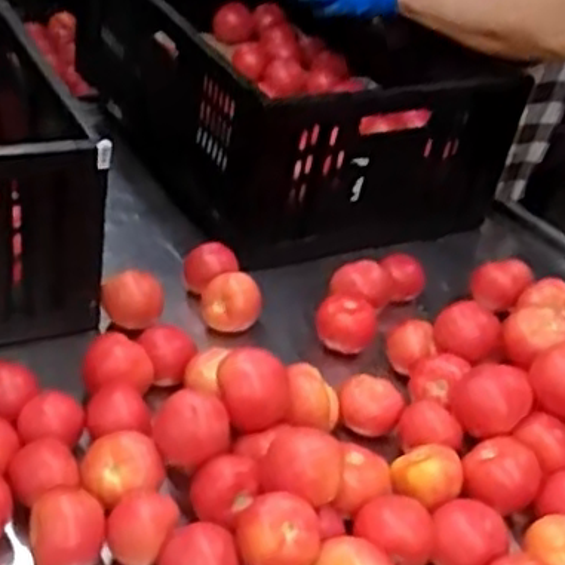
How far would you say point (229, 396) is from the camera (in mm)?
772

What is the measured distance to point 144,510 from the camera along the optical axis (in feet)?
2.262

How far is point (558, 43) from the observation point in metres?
1.139

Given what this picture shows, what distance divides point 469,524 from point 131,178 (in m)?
0.760

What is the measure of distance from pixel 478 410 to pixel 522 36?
1.738 feet

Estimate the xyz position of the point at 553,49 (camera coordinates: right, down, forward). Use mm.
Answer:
(331, -283, 1144)

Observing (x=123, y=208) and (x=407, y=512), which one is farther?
(x=123, y=208)

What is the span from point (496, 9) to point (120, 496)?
788mm

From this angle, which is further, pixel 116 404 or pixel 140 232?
pixel 140 232

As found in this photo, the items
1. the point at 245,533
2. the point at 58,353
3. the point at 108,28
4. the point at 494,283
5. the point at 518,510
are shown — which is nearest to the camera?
the point at 245,533

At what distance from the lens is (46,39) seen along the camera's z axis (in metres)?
2.020

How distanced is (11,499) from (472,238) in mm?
768

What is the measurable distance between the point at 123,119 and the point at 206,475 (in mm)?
769

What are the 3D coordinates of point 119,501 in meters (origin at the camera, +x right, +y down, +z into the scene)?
(-0.130, 0.175, 0.702)

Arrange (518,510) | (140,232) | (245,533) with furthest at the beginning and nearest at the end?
(140,232) > (518,510) > (245,533)

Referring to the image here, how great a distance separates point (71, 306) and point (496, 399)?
441mm

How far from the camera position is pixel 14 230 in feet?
2.851

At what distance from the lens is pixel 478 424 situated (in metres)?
0.827

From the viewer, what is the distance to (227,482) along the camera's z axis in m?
0.725

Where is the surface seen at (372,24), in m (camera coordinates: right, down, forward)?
(0.134, -0.385, 1.386)

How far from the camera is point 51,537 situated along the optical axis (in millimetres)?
655

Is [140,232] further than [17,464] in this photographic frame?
Yes

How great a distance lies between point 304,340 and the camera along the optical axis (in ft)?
3.258
